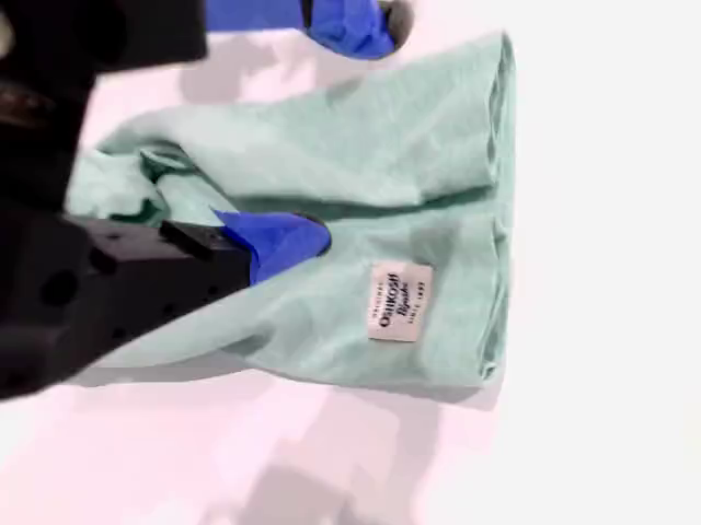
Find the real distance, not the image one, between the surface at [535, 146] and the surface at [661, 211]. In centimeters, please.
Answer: Around 3.5 cm.
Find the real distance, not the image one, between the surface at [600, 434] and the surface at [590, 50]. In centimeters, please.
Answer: Around 10.3 cm.
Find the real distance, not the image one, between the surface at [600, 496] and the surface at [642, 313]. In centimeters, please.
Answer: Around 4.4 cm.
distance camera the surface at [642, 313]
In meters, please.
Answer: Around 0.106 m.
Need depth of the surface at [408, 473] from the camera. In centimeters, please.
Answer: Around 12.6 cm.
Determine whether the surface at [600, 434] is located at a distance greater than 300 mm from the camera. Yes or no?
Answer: No.
